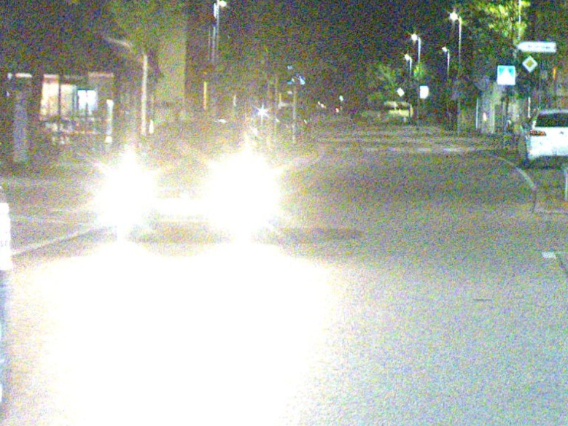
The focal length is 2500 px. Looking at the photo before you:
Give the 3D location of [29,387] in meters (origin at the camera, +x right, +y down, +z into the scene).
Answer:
(-1.23, 0.84, 12.27)

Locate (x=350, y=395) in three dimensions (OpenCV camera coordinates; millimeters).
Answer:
(370, 1007, 13912)

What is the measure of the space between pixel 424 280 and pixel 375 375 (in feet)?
28.0

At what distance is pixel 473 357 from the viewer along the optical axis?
15.9 meters

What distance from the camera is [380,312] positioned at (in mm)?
19552

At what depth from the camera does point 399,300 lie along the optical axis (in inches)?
814

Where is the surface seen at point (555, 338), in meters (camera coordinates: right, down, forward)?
(1.87, 0.86, 17.23)

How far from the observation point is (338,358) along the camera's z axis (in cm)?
1579

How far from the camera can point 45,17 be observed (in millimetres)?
56895

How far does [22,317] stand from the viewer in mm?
11914

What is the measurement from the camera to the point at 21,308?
11996 mm

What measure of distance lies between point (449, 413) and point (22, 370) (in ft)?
7.57

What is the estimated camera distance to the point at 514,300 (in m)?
20.7

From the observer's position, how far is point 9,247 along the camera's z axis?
11754 mm
